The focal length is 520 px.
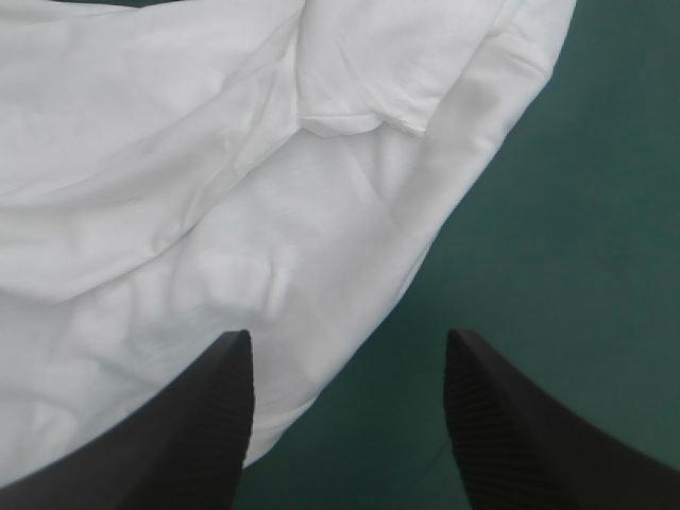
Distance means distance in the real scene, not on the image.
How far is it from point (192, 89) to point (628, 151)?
0.745ft

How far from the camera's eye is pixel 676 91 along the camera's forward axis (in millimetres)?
272

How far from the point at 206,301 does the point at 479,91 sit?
16.7 cm

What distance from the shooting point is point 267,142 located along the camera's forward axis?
0.254 meters

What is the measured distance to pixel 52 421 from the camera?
10.61 inches

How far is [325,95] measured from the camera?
24.7 centimetres

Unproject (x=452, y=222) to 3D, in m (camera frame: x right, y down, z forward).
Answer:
(0.059, -0.004, 0.272)

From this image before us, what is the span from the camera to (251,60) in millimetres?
270

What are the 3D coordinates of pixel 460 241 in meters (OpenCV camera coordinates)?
(0.063, 0.006, 0.271)

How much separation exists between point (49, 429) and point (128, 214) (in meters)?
0.116

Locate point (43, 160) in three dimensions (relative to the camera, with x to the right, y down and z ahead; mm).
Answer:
(-155, -36, 278)

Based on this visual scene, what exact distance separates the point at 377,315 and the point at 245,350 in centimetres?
13.0

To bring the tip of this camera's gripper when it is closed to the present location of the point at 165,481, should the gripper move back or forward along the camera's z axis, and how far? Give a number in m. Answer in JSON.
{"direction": "back", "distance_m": 0.054}

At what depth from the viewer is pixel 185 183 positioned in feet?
0.890

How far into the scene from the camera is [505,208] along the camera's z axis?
27.1 cm

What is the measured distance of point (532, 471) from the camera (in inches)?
2.80

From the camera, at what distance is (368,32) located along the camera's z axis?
0.797ft

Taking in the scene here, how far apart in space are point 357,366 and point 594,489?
8.30 inches

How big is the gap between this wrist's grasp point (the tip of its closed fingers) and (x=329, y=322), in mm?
127

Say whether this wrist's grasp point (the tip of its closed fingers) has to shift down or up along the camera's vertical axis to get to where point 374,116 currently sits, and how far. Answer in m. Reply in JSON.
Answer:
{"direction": "up", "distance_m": 0.087}

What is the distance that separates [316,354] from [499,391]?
0.542 feet

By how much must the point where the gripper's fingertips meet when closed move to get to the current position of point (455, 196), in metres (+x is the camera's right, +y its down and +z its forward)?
(0.053, -0.048, 0.123)
